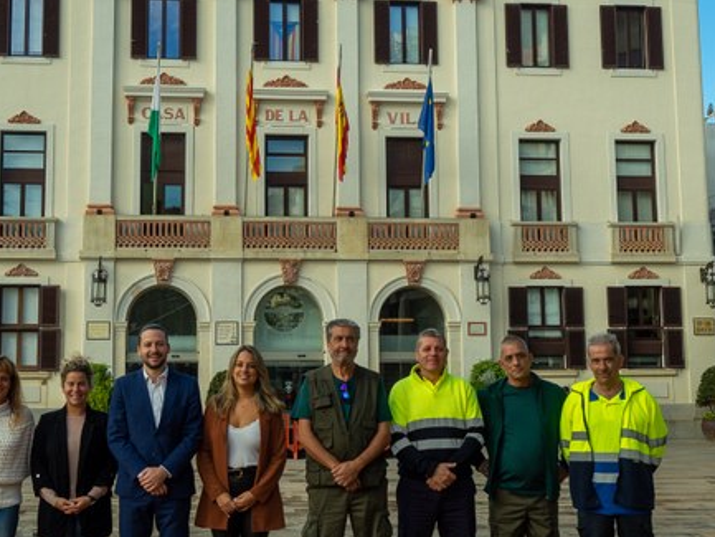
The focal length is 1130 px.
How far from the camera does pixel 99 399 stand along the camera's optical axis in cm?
2433

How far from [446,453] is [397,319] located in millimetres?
21674

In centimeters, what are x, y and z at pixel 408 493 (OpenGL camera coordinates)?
(35, -156, -801)

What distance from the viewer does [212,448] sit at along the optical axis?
7695 millimetres

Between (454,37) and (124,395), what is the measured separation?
23.9 metres

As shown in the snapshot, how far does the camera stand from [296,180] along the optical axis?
29198mm

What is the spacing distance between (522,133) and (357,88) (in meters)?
4.58

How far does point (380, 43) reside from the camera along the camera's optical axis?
29870 mm

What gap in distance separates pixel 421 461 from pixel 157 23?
23.2 m

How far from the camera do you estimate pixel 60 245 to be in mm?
27967

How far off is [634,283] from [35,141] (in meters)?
16.1

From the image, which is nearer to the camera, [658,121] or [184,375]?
[184,375]

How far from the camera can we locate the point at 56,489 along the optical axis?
7542 mm

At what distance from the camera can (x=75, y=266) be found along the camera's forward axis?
28.0 metres

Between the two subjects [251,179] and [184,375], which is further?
[251,179]

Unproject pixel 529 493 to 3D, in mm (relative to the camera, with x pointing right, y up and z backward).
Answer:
(1183, -1556, -8095)

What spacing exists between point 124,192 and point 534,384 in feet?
70.3

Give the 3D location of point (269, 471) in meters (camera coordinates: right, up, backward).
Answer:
(-0.59, -1.37, -7.68)

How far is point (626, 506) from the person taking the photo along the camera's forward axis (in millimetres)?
7939

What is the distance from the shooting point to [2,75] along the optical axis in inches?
1106
